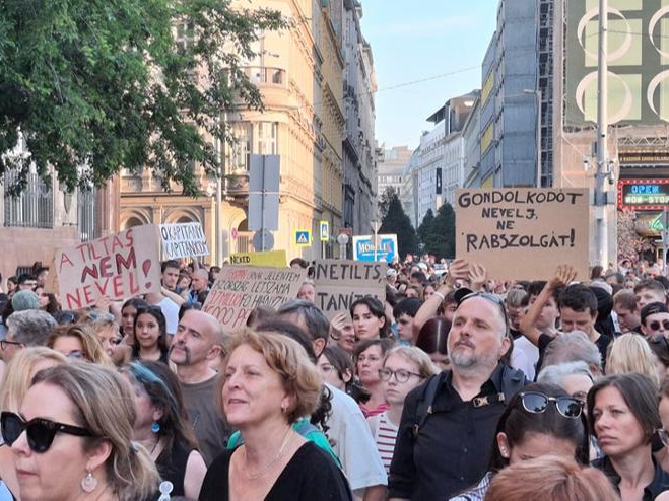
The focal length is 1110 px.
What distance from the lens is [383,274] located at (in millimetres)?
10751

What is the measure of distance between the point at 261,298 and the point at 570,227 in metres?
2.61

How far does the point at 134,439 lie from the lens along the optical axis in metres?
4.69

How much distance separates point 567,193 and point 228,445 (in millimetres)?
5111

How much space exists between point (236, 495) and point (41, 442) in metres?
0.86

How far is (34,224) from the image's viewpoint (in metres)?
24.8

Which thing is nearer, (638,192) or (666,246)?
(666,246)

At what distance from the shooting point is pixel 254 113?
157 feet

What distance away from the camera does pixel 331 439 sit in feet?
16.5

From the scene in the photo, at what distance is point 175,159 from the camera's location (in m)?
18.1

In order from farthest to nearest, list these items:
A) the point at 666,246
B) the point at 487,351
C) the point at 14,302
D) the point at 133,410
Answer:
the point at 666,246 > the point at 14,302 > the point at 487,351 > the point at 133,410

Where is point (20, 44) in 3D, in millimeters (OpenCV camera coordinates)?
(-3429, -2258, 12109)

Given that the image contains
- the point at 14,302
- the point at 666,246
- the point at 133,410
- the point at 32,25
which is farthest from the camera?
the point at 666,246

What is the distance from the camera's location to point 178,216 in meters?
47.9

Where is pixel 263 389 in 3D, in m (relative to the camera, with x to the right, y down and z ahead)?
(-0.26, 0.51, 4.03)

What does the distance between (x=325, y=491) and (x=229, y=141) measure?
51.2ft

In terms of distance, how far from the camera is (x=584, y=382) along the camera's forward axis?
5186 millimetres

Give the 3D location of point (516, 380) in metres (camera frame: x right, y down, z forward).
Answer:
(0.81, 0.58, 4.94)

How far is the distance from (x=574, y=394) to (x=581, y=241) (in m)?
3.88

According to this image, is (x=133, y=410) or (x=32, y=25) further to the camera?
(x=32, y=25)

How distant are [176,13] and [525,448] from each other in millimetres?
13490

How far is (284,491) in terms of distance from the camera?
12.6ft

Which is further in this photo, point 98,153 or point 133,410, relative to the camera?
point 98,153
